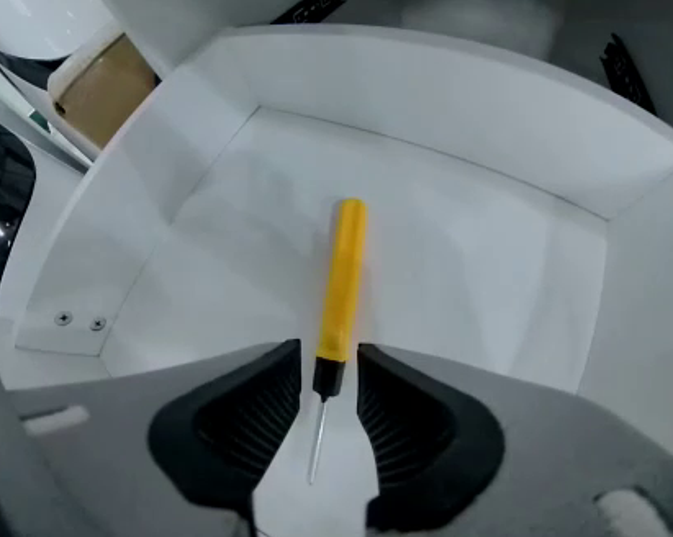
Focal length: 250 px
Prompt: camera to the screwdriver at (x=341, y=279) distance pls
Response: Around 13.6 centimeters.

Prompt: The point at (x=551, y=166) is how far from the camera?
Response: About 10.7 centimeters from the camera.

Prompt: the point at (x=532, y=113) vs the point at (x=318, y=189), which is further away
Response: The point at (x=318, y=189) is the farther one.

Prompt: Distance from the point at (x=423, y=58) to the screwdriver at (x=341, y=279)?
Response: Around 12.3 centimeters, point to point.

